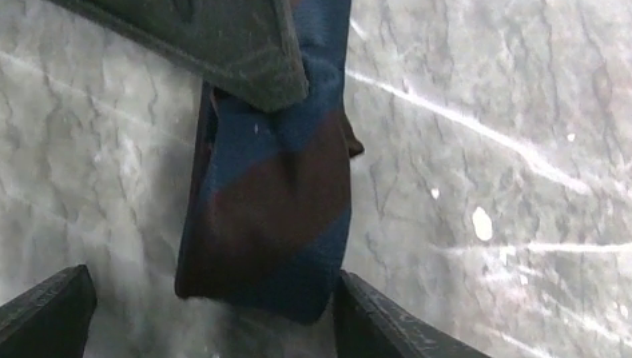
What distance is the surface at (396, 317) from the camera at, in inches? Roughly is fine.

Approximately 4 in.

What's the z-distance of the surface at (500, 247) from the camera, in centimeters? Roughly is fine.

Depth: 17 cm.

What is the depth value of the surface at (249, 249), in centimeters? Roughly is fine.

Maybe 13 cm.

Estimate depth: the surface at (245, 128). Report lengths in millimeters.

I'd estimate 142 mm.

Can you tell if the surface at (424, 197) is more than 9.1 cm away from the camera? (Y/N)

Y

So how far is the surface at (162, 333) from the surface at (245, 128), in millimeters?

They're about 58 mm apart.

